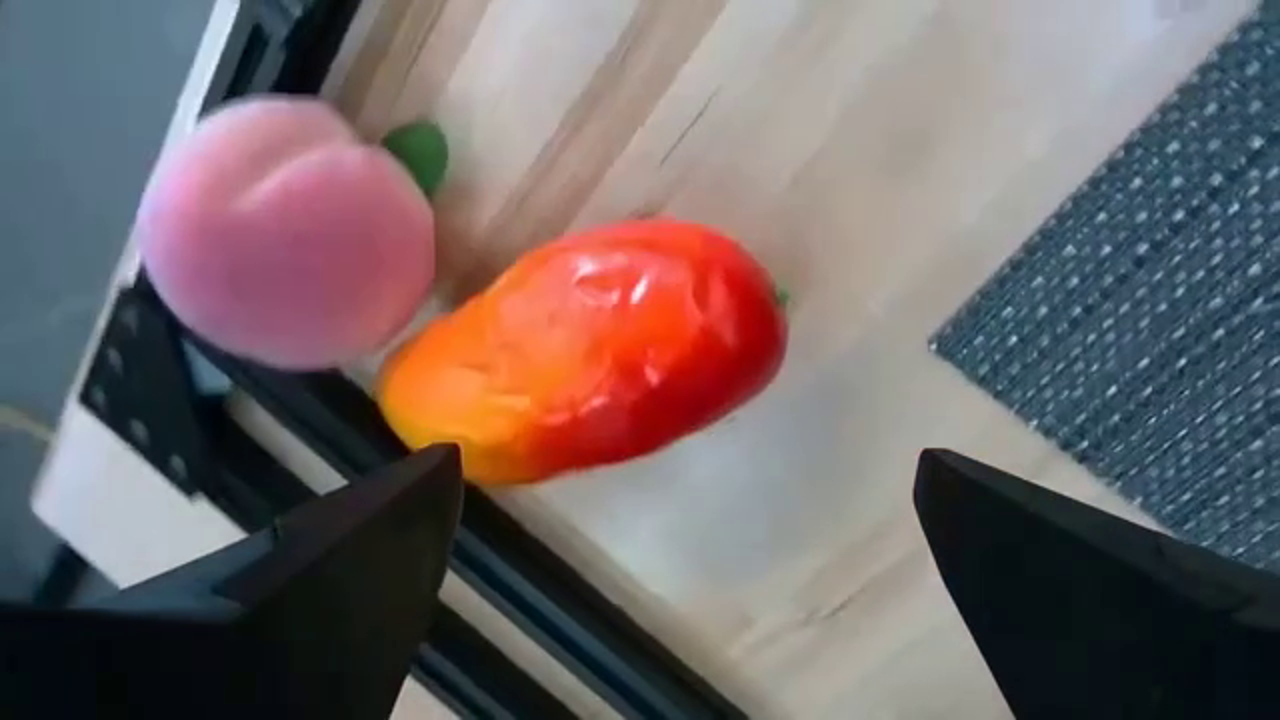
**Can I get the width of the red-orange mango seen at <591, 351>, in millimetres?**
around 56 mm

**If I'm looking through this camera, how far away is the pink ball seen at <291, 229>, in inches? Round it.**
around 6 in

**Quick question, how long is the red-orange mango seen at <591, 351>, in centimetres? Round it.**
around 10 cm

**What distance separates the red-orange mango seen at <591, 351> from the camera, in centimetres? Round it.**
around 15 cm

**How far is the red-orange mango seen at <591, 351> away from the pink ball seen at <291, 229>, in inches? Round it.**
around 3 in

